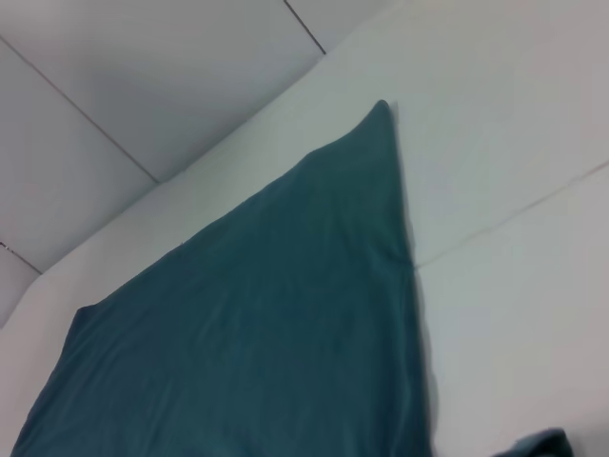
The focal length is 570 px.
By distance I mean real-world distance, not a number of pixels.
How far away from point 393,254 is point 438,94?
21.2 centimetres

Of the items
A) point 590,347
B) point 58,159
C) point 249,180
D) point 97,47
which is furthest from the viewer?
point 58,159

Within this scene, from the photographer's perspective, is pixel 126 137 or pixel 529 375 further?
pixel 126 137

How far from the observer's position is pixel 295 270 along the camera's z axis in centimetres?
50.9

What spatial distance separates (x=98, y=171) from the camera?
1.050 meters

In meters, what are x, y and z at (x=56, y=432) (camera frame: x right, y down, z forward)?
(-0.263, 0.210, 0.607)

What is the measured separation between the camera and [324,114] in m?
0.740

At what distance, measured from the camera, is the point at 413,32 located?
2.399 ft

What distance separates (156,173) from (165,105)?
0.451 ft

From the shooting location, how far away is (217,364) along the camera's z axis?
489 millimetres

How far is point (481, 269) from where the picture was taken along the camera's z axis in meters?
0.364

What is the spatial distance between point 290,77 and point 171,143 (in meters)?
0.242

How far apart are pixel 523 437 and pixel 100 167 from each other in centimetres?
93.1

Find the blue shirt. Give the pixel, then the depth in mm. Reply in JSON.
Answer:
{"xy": [265, 325], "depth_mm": 480}

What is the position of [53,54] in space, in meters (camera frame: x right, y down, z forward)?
(-0.402, -0.277, 0.915)

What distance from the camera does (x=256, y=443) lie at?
384 millimetres

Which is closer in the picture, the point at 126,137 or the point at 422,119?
the point at 422,119

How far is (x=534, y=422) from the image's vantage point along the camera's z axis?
274 millimetres
